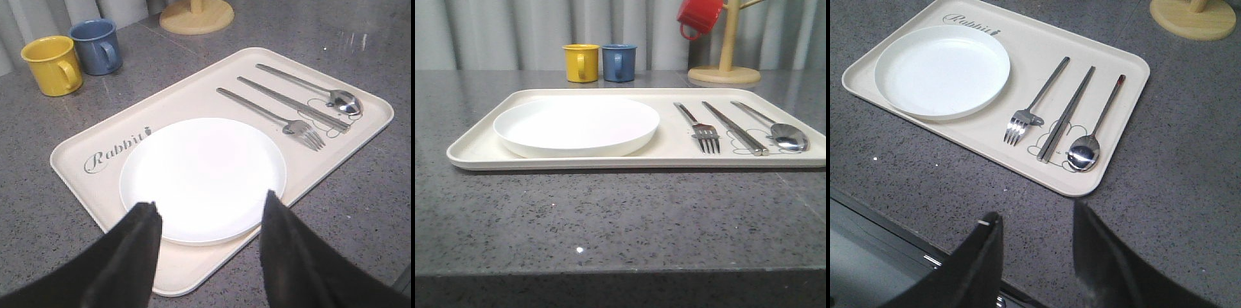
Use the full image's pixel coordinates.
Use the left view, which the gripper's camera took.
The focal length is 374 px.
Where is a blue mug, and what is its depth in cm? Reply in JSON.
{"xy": [96, 46], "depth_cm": 57.9}
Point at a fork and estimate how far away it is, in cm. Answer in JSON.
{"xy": [297, 127], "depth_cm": 48.3}
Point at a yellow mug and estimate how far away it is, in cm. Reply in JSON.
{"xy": [52, 65], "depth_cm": 54.1}
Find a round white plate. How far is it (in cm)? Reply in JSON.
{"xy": [202, 177], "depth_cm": 42.6}
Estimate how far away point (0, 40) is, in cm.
62.8
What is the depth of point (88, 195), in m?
0.423
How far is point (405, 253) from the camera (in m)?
0.347
